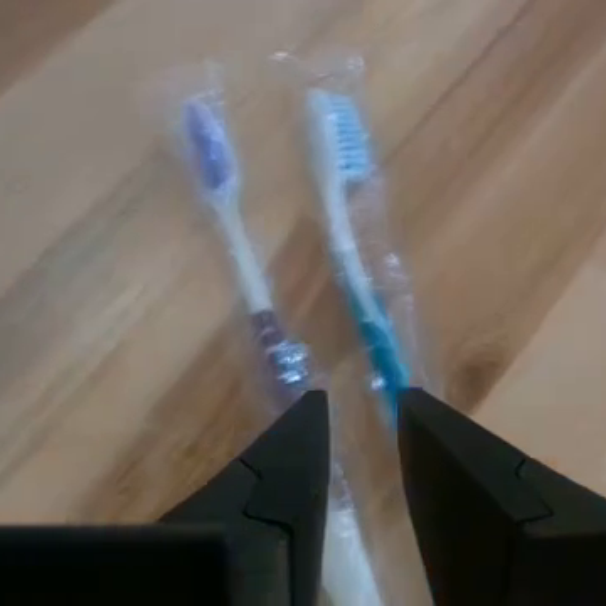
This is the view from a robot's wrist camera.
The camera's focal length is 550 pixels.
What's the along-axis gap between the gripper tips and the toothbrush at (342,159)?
That'd be 0.089 m.
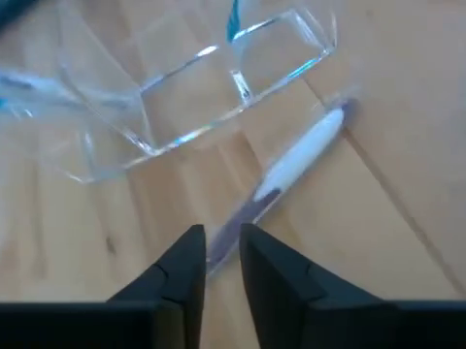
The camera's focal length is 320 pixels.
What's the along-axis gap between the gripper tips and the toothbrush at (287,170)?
That'd be 0.052 m.
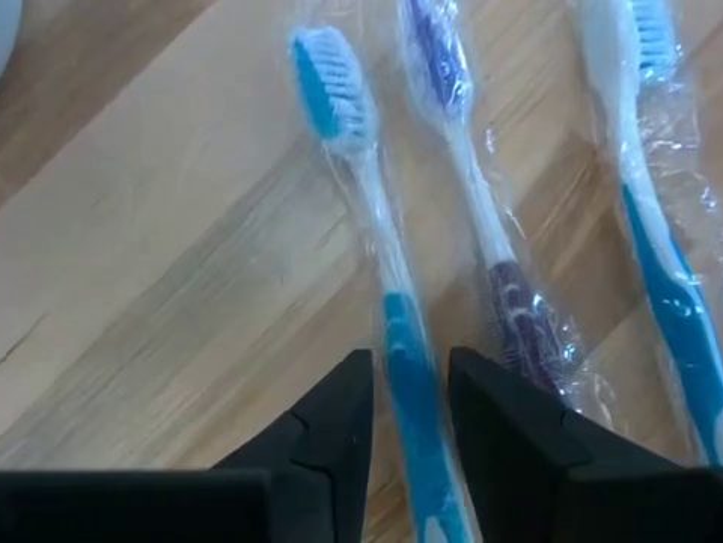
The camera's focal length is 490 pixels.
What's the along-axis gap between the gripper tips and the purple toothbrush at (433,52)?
That'd be 0.036 m.
